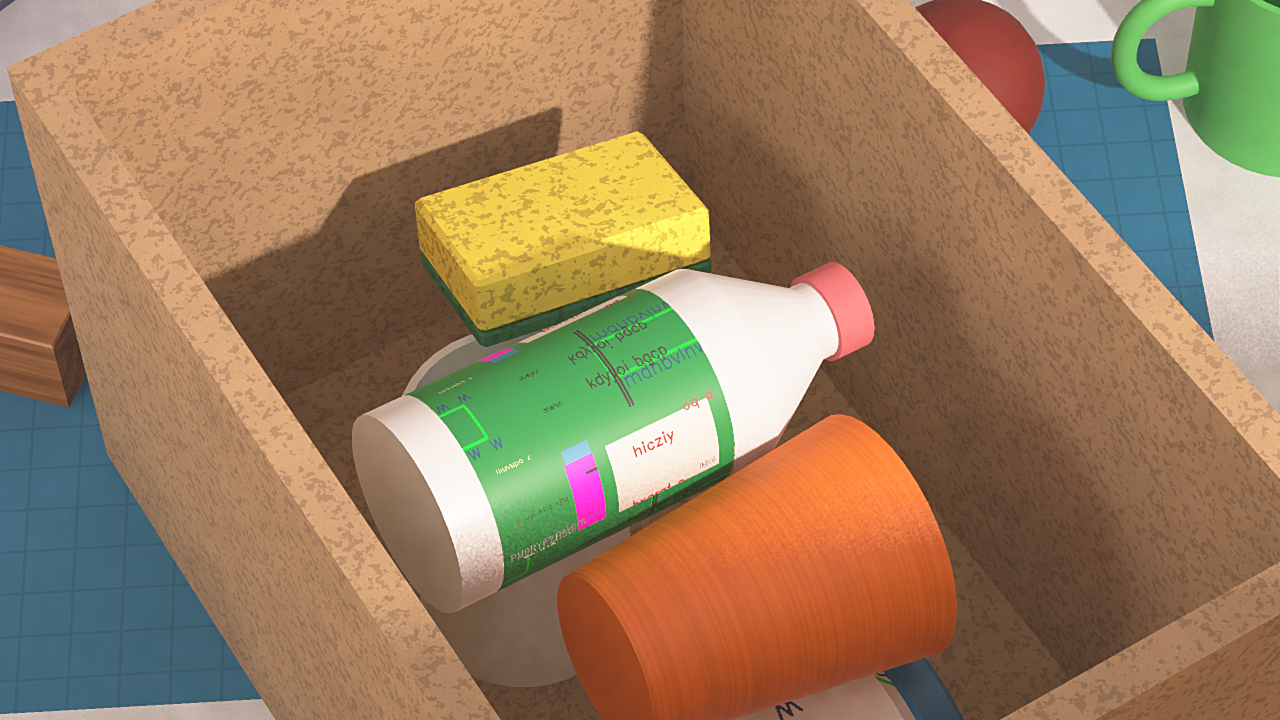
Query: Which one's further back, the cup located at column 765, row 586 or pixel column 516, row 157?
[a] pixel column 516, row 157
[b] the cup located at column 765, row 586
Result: a
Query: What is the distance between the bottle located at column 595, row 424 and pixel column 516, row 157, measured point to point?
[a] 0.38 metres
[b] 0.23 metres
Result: b
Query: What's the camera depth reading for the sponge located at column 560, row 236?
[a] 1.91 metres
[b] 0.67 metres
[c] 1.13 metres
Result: c
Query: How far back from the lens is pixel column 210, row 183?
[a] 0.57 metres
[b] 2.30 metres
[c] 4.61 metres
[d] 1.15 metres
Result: d
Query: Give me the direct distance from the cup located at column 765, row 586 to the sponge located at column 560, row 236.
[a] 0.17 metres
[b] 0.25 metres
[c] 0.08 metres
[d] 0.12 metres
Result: a
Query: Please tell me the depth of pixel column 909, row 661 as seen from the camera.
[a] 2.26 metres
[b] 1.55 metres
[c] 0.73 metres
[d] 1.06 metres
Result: d
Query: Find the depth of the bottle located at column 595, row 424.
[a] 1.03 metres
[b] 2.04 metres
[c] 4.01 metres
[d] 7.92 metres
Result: a
